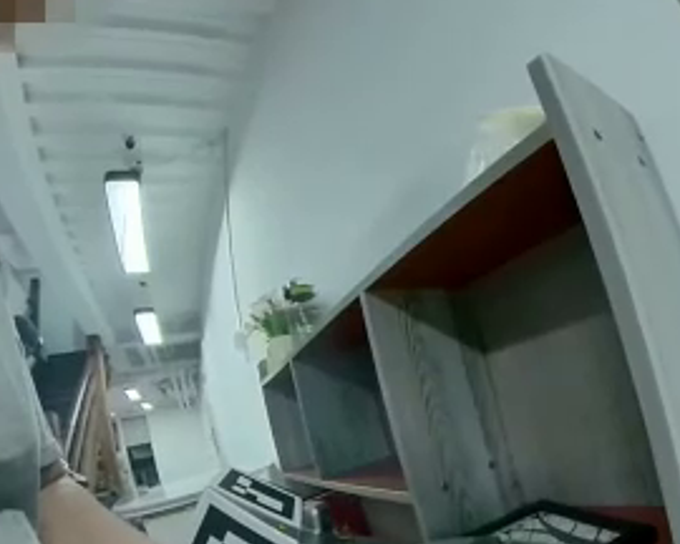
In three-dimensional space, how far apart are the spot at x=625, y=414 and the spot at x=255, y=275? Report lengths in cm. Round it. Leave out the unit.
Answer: 139
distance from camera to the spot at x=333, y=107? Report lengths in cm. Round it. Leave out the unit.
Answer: 82
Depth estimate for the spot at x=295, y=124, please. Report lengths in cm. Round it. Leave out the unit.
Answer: 107
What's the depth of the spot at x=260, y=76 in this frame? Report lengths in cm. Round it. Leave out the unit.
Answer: 155
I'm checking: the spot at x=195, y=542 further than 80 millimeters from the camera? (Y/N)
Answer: Y.
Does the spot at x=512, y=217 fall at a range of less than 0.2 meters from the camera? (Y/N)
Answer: N.
